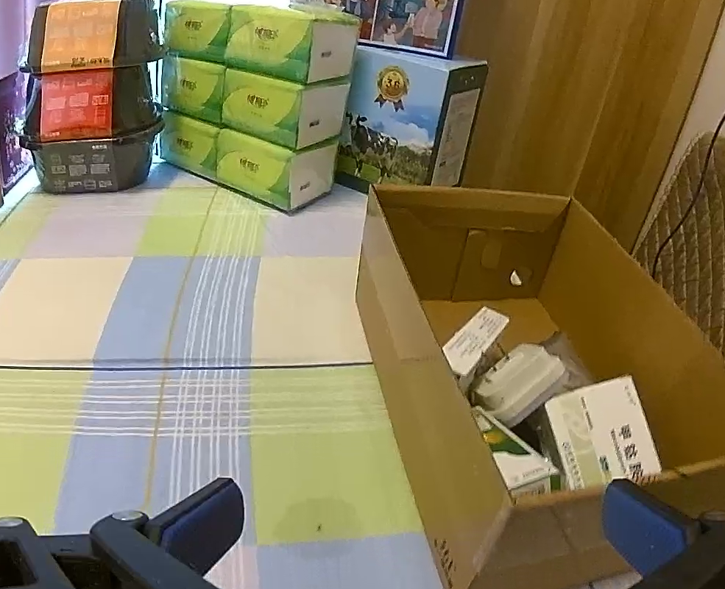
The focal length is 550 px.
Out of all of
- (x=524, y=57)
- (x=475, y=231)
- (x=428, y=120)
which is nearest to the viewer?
(x=475, y=231)

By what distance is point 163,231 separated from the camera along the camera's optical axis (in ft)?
2.067

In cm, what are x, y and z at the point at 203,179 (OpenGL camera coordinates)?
(-22.6, 16.5, -75.0)

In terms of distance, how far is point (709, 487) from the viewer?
264 mm

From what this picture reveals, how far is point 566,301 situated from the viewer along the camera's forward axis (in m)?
0.546

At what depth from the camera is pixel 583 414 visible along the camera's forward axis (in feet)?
1.164

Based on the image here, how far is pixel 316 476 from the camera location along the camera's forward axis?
0.383 meters

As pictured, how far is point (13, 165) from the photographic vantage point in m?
0.666

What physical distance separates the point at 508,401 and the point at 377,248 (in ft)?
0.552

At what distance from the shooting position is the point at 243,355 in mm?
478

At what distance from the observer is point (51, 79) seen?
1.914 ft

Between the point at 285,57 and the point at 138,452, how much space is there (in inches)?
17.58

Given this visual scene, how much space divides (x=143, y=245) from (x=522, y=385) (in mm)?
452

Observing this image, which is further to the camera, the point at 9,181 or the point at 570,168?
the point at 570,168

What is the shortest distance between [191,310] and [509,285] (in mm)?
332

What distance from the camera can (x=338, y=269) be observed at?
606 millimetres

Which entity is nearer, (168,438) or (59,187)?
(168,438)

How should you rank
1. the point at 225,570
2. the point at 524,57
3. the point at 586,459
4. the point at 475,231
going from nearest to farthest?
the point at 225,570
the point at 586,459
the point at 475,231
the point at 524,57

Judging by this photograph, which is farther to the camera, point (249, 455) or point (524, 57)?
point (524, 57)

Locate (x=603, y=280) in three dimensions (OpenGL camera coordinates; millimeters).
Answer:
(224, 17, -480)

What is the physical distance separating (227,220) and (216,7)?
275 millimetres

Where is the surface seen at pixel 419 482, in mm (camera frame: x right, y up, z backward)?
(37, -126, -354)

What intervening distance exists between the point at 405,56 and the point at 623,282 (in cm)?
39.4
